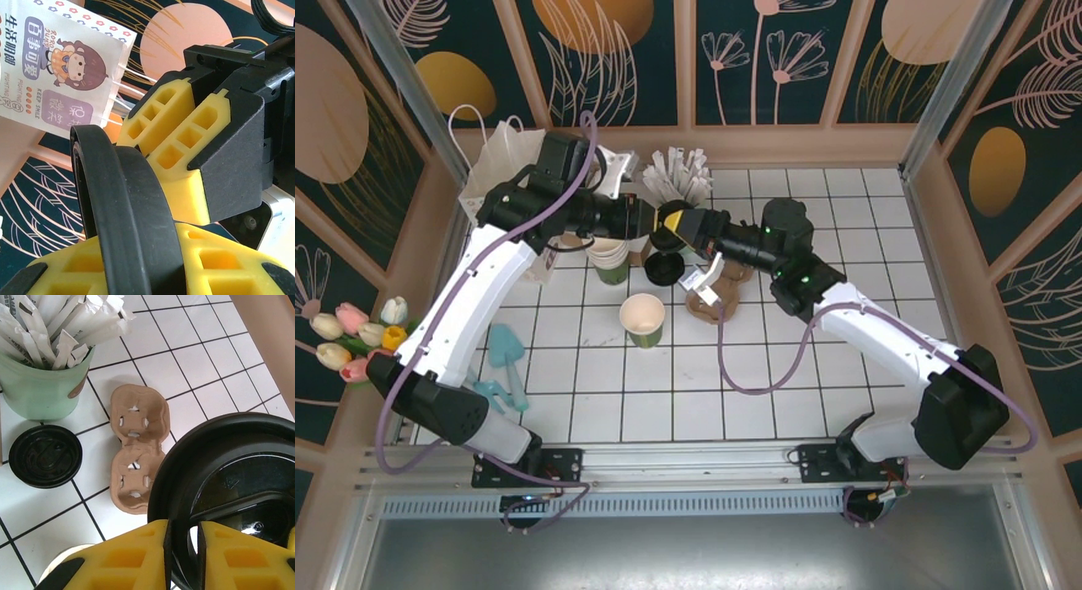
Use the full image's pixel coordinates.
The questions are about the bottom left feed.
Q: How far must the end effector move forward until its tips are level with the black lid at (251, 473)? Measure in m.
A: 0.016 meters
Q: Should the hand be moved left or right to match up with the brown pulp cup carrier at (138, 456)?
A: Left
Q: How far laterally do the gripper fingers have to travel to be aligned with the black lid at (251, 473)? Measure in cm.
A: Right 2.7 centimeters
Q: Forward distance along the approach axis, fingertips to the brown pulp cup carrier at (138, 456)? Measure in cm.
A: 29.0 centimeters
